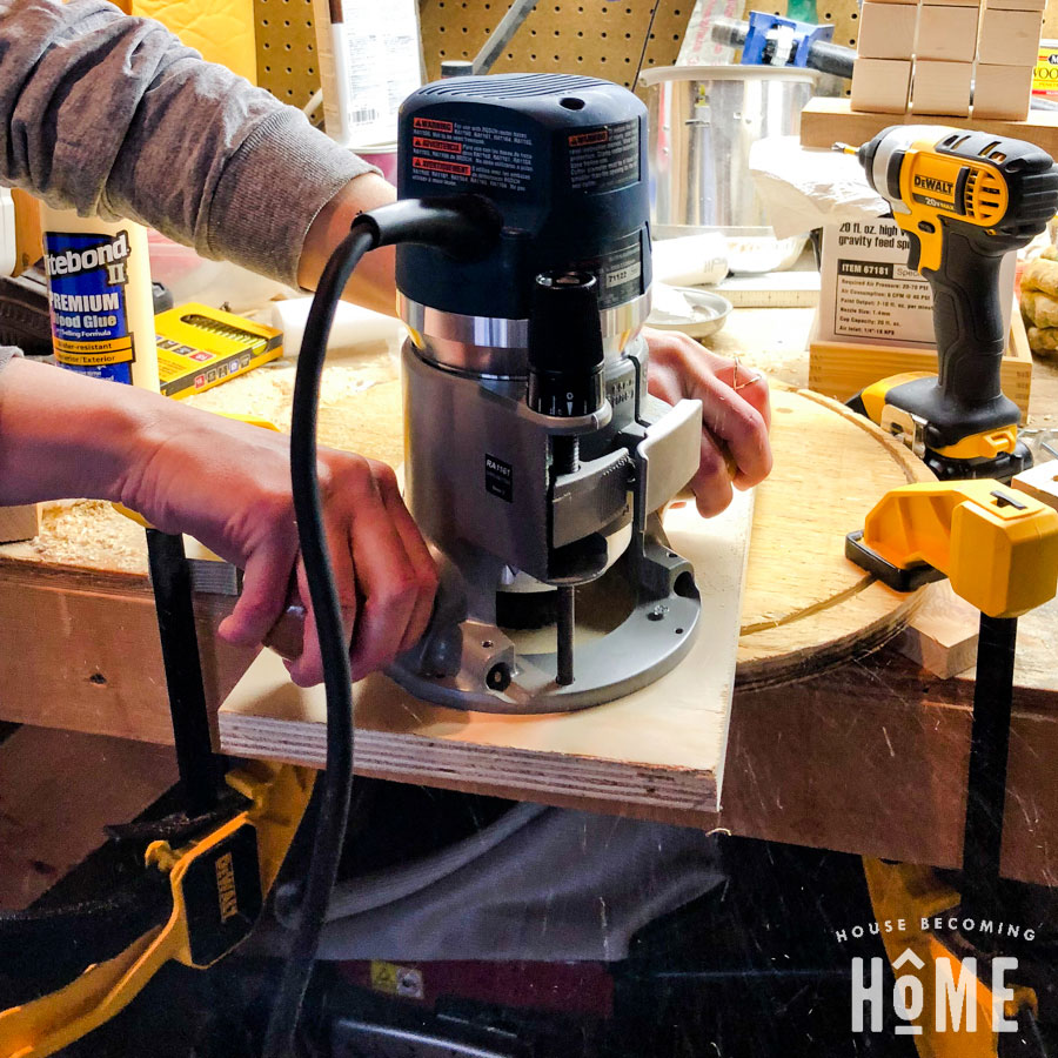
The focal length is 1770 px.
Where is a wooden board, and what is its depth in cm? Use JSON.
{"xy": [538, 747], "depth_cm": 84.0}
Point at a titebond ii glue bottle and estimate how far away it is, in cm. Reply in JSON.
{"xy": [100, 298], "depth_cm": 111.0}
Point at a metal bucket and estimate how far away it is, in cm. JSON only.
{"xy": [720, 153], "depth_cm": 154.3}
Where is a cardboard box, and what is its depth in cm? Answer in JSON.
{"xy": [894, 359], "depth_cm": 128.5}
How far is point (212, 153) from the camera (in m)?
1.027
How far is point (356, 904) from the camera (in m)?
1.118
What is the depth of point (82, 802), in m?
1.310
